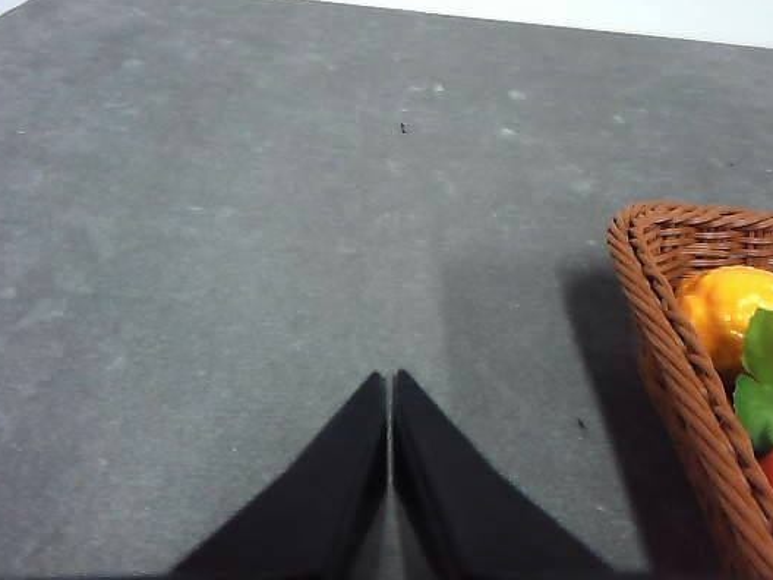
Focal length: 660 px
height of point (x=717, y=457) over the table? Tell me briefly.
It's 6.4 cm up.
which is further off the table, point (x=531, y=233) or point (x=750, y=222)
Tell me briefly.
Point (x=750, y=222) is higher.
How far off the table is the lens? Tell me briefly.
It's 21.4 cm up.
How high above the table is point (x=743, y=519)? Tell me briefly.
It's 6.4 cm up.
